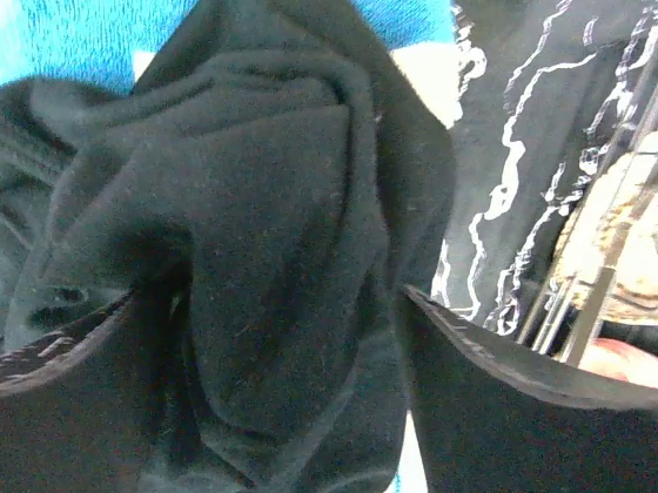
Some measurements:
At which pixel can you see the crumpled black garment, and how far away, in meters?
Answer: <259, 184>, 0.095 m
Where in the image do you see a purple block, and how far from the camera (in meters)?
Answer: Not in this picture
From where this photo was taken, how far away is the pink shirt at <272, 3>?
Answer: Not found
